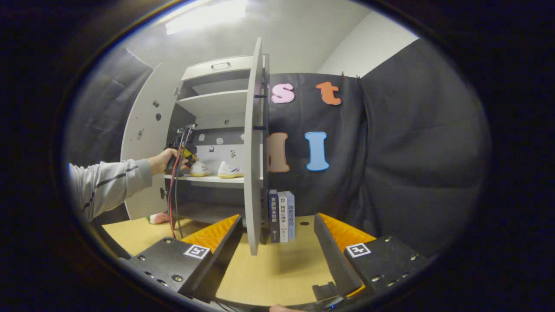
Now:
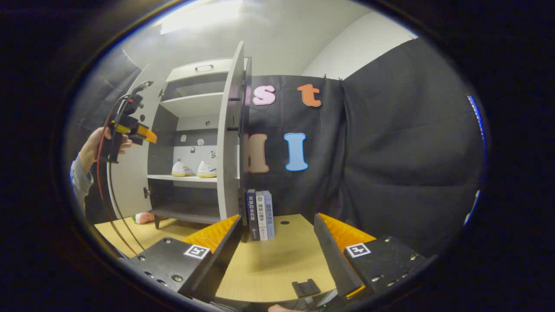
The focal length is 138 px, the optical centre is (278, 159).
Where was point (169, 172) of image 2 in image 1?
[187, 172]
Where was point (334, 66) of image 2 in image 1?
[349, 64]
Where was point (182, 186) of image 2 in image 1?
[201, 186]
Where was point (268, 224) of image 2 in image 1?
[289, 226]
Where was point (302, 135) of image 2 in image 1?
[323, 134]
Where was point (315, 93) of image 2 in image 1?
[334, 91]
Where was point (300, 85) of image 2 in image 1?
[318, 83]
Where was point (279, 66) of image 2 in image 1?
[294, 65]
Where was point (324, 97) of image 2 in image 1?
[343, 95]
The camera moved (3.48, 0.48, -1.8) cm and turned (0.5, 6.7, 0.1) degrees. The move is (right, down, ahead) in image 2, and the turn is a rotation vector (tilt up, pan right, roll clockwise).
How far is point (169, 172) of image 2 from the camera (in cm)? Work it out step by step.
Same point in image 1: (187, 172)
Lens distortion: too large to triangulate
Estimated depth: about 70.9 cm
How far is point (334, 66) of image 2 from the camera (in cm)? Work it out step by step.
Same point in image 1: (349, 64)
Lens distortion: too large to triangulate
Estimated depth: about 127.3 cm
